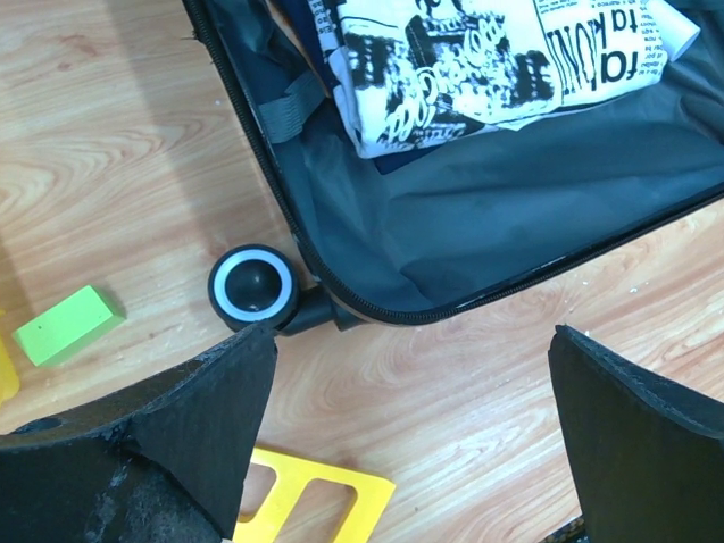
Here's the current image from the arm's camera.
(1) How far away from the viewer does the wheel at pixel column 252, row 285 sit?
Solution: 310 mm
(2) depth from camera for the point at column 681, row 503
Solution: 71 mm
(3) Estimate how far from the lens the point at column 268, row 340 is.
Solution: 144 mm
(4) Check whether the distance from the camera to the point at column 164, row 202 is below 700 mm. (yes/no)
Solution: Yes
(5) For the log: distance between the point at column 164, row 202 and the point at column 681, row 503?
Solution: 352 mm
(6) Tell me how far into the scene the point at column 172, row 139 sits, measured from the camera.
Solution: 366 mm
